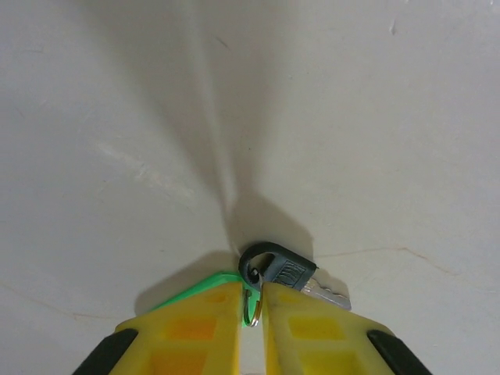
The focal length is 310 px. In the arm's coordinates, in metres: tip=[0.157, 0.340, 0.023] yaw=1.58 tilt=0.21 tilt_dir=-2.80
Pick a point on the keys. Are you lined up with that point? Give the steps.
Keys: pixel (273, 269)
Spot straight below the gripper: (254, 286)
Offset right in the image ≈ 0.006 m
Offset up in the image ≈ 0.006 m
Image right, in the arm's axes = (cos(yaw), sin(yaw)) = (cos(1.58), sin(1.58)) = (-0.009, 1.000)
Image up, in the arm's axes = (-sin(yaw), cos(yaw)) = (-1.000, -0.009)
Move = offset right · image right + offset up · image up = 0.006 · (-0.009, 1.000) + 0.006 · (-1.000, -0.009) = (-0.006, 0.006) m
New position = tip + move = (0.157, 0.340) + (-0.006, 0.006) = (0.151, 0.346) m
Distance to move = √((-0.006)² + 0.006²) = 0.008 m
Lined up (within 0.02 m)? 0.008 < 0.02, so yes
